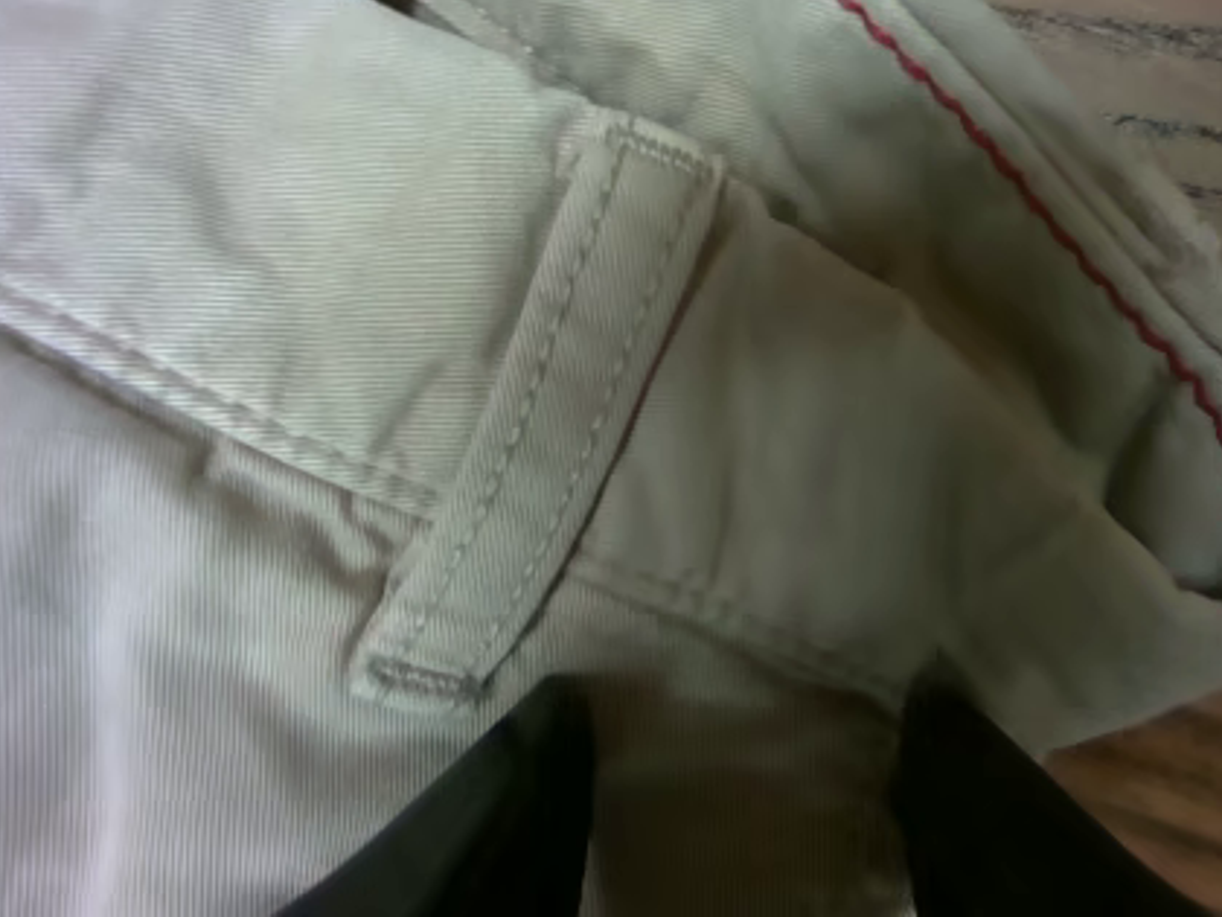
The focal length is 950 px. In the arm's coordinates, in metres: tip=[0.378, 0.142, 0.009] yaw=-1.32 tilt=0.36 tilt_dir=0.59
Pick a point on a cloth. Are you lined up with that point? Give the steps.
Cloth: pixel (606, 324)
Going straight down, the gripper lands at: (745, 718)
Offset right in the image ~ -0.014 m
Offset up in the image ~ 0.042 m
Image right, in the arm's axes = (cos(yaw), sin(yaw)) = (cos(-1.32), sin(-1.32)) = (0.248, -0.969)
Image up, in the arm's axes = (-sin(yaw), cos(yaw)) = (0.969, 0.248)
Move = offset right * image right + offset up * image up = -0.014 * (0.248, -0.969) + 0.042 * (0.969, 0.248) = (0.037, 0.024) m
Goal = tip + move = (0.378, 0.142) + (0.037, 0.024) = (0.415, 0.166) m
Length of the move = sqrt(0.037**2 + 0.024**2) = 0.044 m
Lined up (within 0.02 m)? 0.044 >= 0.02, so no
